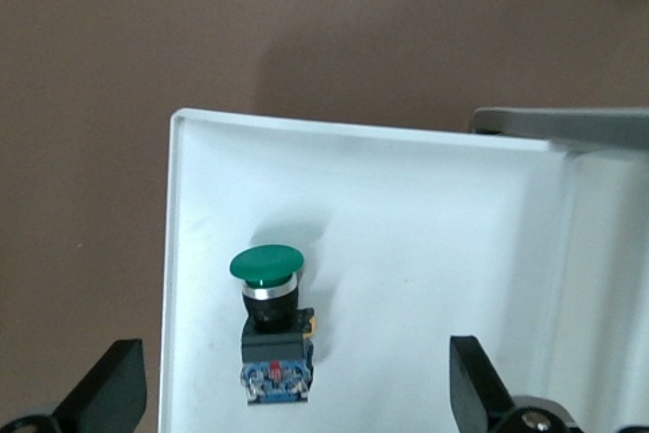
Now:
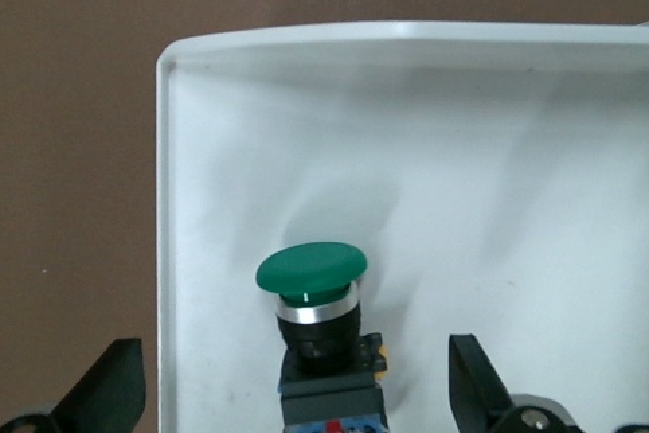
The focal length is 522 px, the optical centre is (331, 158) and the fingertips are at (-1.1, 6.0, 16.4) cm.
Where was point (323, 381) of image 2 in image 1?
[269, 336]
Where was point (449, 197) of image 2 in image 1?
[366, 220]
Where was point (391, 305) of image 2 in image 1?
[323, 290]
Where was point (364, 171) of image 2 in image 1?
[309, 199]
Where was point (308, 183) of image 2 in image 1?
[271, 204]
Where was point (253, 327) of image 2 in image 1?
[227, 297]
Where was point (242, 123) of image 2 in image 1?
[229, 160]
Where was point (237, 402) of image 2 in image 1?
[214, 348]
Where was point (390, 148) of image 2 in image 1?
[328, 185]
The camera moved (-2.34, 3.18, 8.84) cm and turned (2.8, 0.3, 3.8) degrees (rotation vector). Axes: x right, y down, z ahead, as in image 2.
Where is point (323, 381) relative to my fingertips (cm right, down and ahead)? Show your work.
Match in image 1: (269, 336)
Lens distortion: small
Without the rotation = (269, 336) rotated by (-2.8, -0.3, -3.8) degrees = (278, 369)
Disparity in x = 278 − 323 = -45 px
Pixels from centre = 278 − 331 = -53 px
Depth = (focal length × move right − pixels from centre × move ahead) ÷ disparity = (522 × (-2.34) − (-53) × 8.84) ÷ (-45) = (-1221.48 − (-468.52)) ÷ (-45) = -752.96 ÷ (-45) = 16.7 cm
Right of the camera = (x − centre x) × depth ÷ focal length = (323 − 331) × 16.7 ÷ 522 = -0.3 cm
Down from the camera = (y − centre y) × depth ÷ focal length = (381 − 158) × 16.7 ÷ 522 = 7.1 cm
From the fingertips = (right, down, depth) − fingertips = (-0.3, 7.1, 16.7) − (-1.1, 6.0, 16.4) = (0.8, 1.1, 0.3) cm
Between the fingers? maybe
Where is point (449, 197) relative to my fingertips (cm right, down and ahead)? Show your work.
Match in image 1: (366, 220)
Lens distortion: small
Without the rotation = (366, 220) rotated by (-2.8, -0.3, -3.8) degrees = (368, 244)
Disparity in x = 368 − 449 = -81 px
Pixels from centre = 368 − 331 = 37 px
Depth = (focal length × move right − pixels from centre × move ahead) ÷ disparity = (522 × (-2.34) − 37 × 8.84) ÷ (-81) = (-1221.48 − 327.08) ÷ (-81) = -1548.56 ÷ (-81) = 19.1 cm
Right of the camera = (x − centre x) × depth ÷ focal length = (449 − 331) × 19.1 ÷ 522 = 4.3 cm
Down from the camera = (y − centre y) × depth ÷ focal length = (197 − 158) × 19.1 ÷ 522 = 1.4 cm
From the fingertips = (right, down, depth) − fingertips = (4.3, 1.4, 19.1) − (-1.1, 6.0, 16.4) = (5.4, -4.6, 2.7) cm
Between the fingers? no
